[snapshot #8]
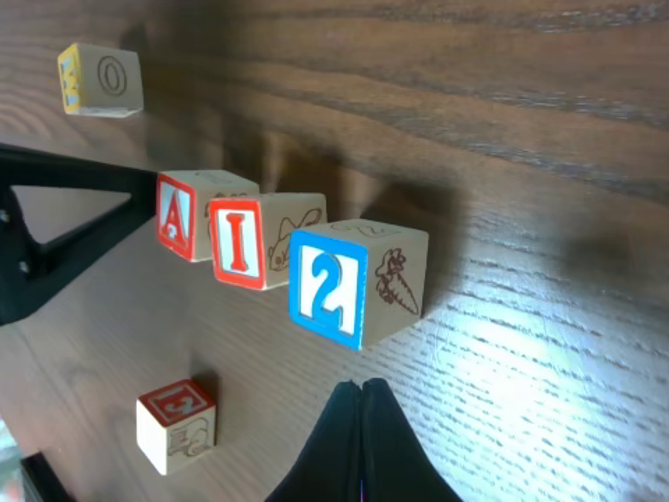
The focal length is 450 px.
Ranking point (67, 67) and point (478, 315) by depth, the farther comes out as point (67, 67).
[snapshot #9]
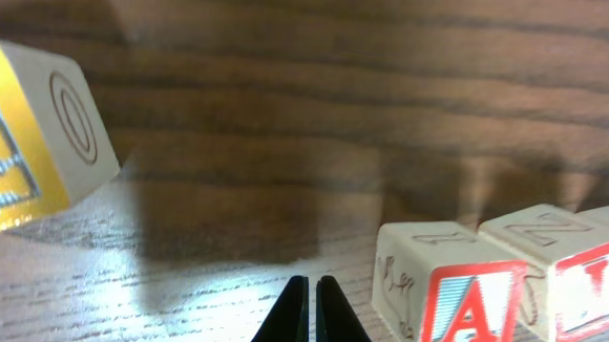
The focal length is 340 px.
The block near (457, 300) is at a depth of 9 cm.
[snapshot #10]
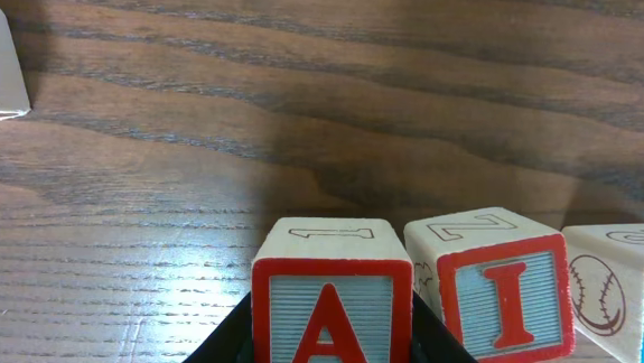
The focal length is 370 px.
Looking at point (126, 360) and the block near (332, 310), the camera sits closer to the block near (332, 310).
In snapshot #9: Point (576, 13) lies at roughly 11 cm from the camera.
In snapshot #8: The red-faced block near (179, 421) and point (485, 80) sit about 21 cm from each other.
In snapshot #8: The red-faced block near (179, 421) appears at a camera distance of 23 cm.
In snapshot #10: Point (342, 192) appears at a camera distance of 11 cm.
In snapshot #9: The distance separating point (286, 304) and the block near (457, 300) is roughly 4 cm.
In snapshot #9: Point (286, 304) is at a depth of 7 cm.
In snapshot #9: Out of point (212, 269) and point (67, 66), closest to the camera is point (67, 66).
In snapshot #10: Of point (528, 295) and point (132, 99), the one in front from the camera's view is point (528, 295).
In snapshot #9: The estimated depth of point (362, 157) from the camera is 10 cm.
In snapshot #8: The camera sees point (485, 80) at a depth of 12 cm.
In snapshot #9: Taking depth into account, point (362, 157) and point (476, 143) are 4 cm apart.
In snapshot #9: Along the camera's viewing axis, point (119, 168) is 9 cm out.
